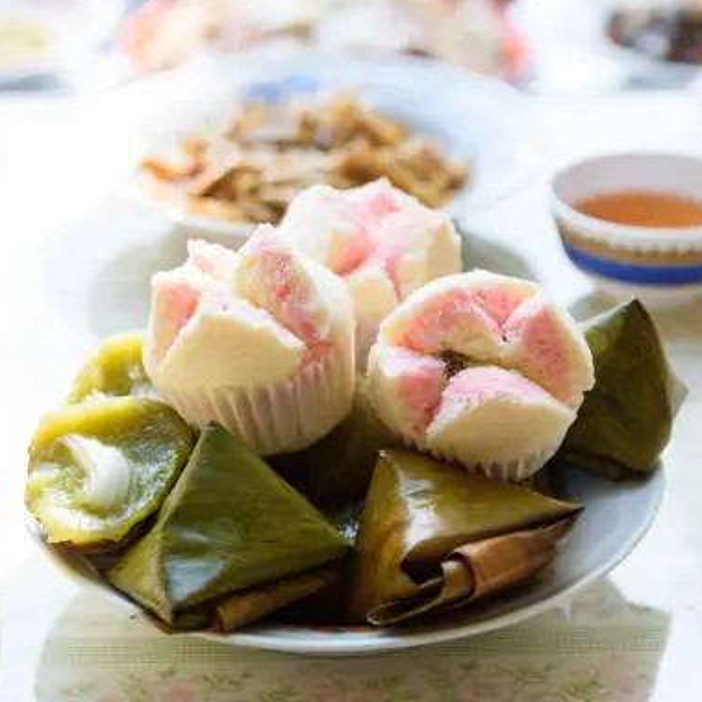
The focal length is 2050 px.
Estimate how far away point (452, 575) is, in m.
0.595
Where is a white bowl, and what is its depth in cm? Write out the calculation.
Location: (382, 86)
Opposite edges: (108, 123), (523, 119)
Size in the image = sqrt((523 - 108)^2 + (123 - 119)^2) = 415 px
Actual size: about 19.4 cm
Depth = focal length * actual size / size in the image = 2050 * 19.4 / 415 = 95.8 cm
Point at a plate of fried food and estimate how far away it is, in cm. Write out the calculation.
Location: (315, 136)
Opposite edges: (123, 143), (530, 132)
Size in the image = sqrt((530 - 123)^2 + (143 - 132)^2) = 407 px
Actual size: about 18.5 cm
Depth = focal length * actual size / size in the image = 2050 * 18.5 / 407 = 93.2 cm
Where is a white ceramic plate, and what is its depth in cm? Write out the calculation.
Location: (552, 588)
Opposite edges: (125, 604), (664, 482)
Size in the image = sqrt((664 - 125)^2 + (604 - 482)^2) = 553 px
Actual size: about 16.8 cm
Depth = focal length * actual size / size in the image = 2050 * 16.8 / 553 = 62.3 cm
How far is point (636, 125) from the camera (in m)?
1.002
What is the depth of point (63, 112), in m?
1.025
